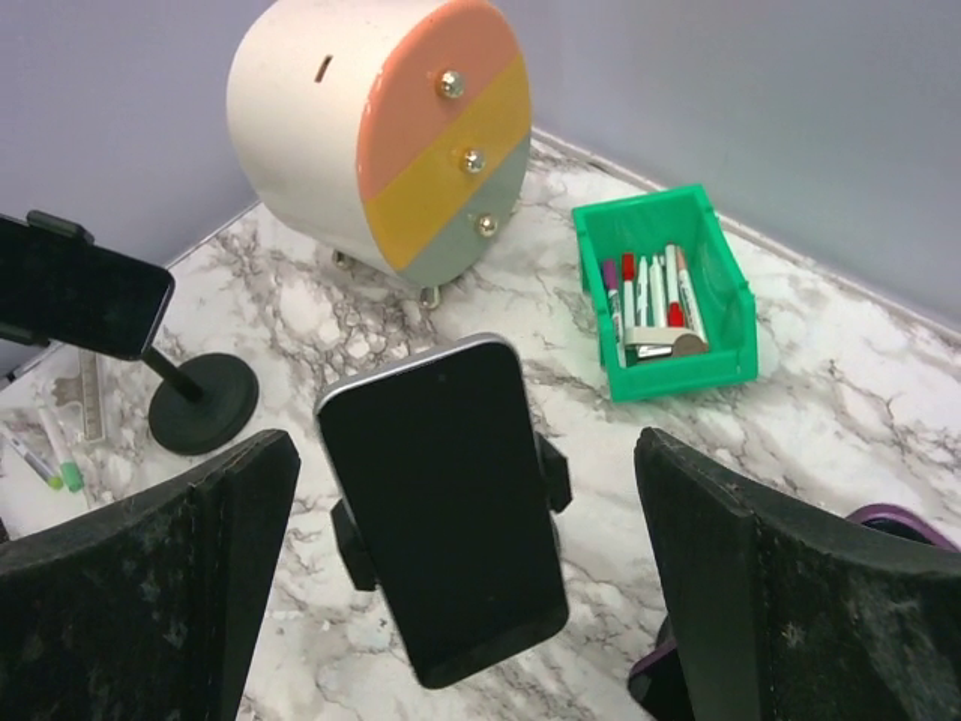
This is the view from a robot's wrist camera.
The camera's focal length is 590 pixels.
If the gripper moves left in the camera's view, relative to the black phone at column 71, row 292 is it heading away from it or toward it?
toward it

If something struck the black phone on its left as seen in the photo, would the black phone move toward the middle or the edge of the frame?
the middle

